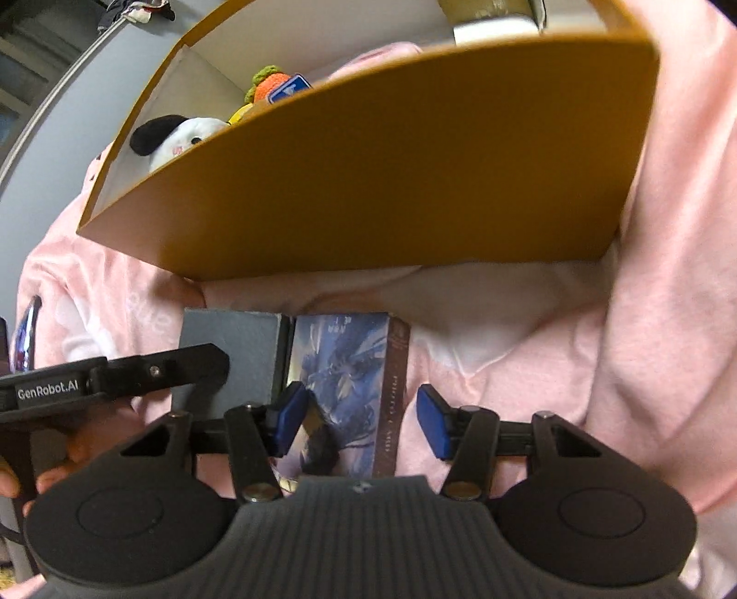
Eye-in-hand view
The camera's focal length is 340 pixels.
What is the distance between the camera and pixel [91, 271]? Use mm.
about 264 millimeters
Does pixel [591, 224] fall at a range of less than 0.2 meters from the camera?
yes
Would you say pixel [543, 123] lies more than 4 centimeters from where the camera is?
yes
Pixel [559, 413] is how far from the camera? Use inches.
about 4.5 inches
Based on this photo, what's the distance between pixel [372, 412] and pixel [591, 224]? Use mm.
about 119 millimeters
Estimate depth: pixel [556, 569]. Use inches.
about 1.4 inches
